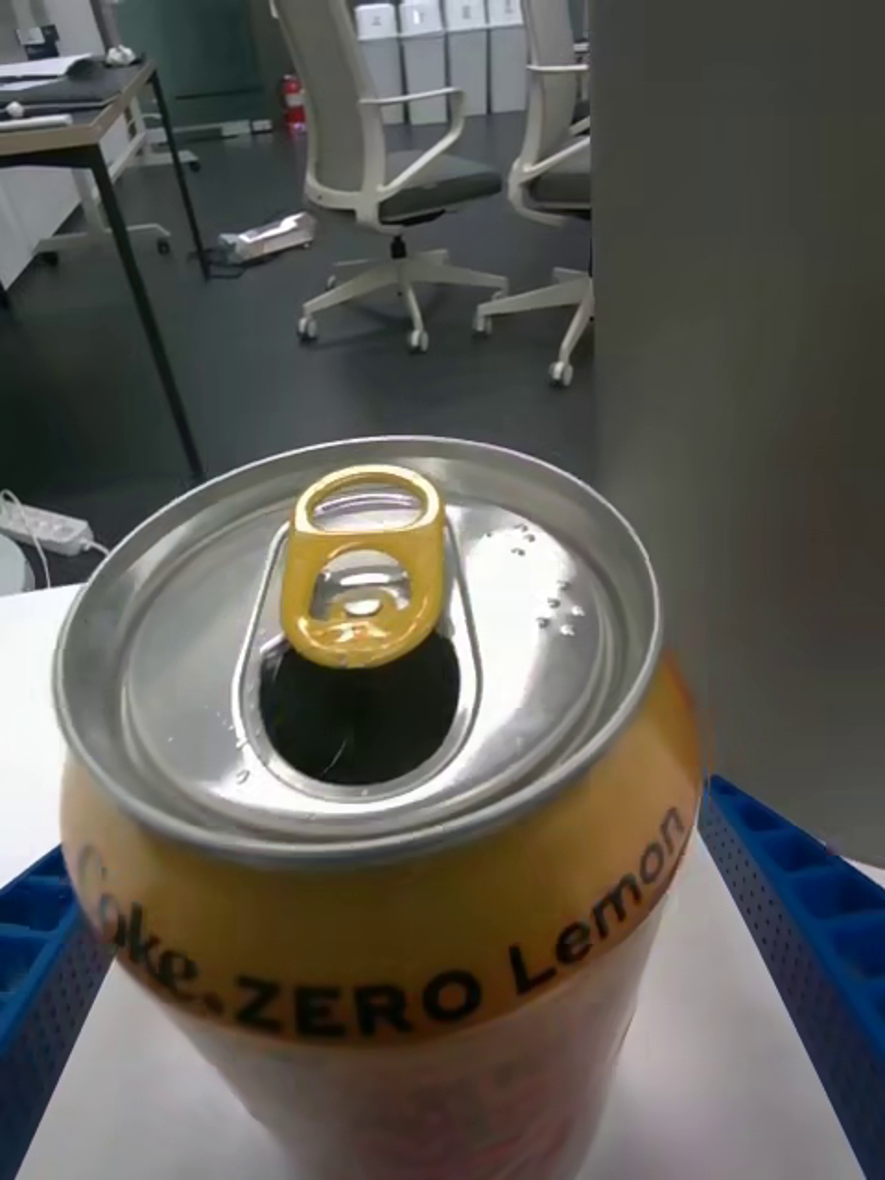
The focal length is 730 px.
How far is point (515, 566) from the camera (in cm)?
7.3
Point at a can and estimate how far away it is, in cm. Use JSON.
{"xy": [413, 808], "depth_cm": 5.4}
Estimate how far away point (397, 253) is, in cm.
227.4
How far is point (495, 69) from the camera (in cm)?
402.9
